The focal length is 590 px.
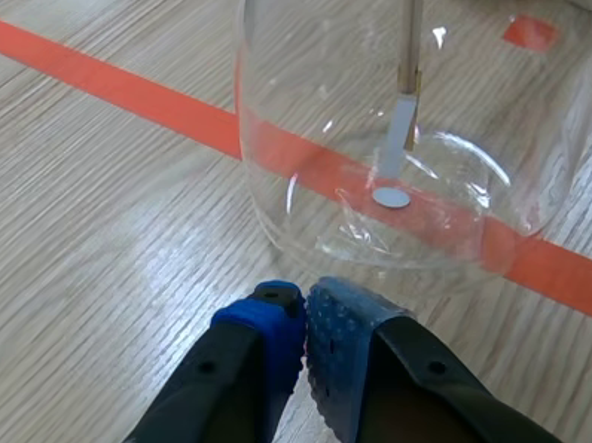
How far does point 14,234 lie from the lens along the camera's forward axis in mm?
203

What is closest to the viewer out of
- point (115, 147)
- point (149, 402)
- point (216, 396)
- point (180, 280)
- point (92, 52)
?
point (216, 396)

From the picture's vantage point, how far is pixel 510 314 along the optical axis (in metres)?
0.170

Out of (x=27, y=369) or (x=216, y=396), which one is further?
(x=27, y=369)

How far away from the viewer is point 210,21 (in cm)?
27.5

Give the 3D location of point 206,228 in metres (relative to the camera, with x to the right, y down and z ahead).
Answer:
(-0.031, 0.002, 0.199)

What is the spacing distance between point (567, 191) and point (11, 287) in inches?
7.37

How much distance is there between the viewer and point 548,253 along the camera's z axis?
0.603 ft

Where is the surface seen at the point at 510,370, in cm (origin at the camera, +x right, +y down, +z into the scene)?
(5.9, 4.1, 16.0)

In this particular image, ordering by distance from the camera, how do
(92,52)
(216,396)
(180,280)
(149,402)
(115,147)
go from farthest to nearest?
1. (92,52)
2. (115,147)
3. (180,280)
4. (149,402)
5. (216,396)

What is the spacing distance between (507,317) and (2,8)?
284mm

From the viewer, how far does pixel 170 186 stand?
212 millimetres

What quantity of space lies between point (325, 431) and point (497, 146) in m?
0.123

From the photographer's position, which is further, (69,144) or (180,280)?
(69,144)

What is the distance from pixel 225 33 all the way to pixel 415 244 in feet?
0.455

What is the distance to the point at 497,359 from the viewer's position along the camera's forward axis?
16.2 centimetres

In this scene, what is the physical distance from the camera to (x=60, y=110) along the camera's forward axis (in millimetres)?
245

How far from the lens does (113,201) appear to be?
0.690 ft

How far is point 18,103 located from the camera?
0.250 m

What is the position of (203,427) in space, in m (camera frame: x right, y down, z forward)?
(-0.012, 0.027, 0.073)

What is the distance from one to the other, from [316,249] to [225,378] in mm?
105

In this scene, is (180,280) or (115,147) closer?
(180,280)

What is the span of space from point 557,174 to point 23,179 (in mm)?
193
